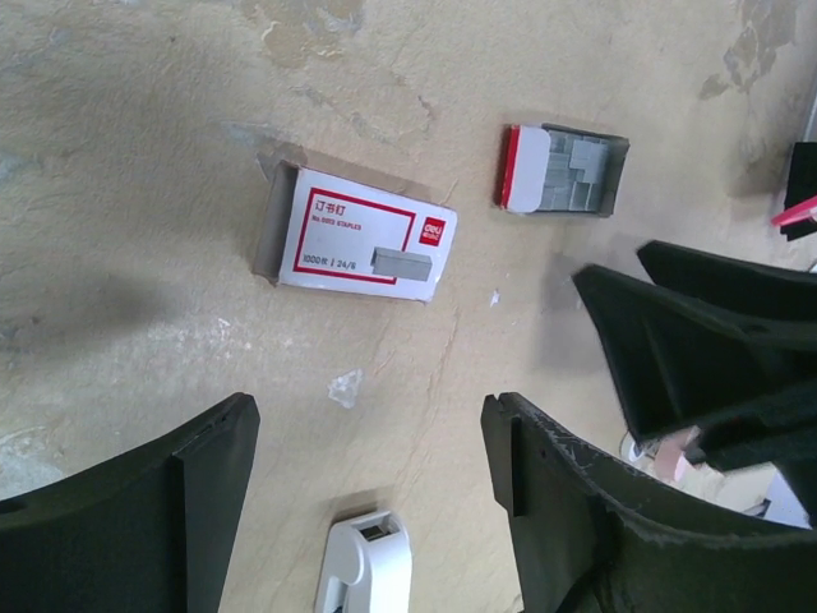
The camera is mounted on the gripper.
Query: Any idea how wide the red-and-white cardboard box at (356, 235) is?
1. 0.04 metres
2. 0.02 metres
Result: 1
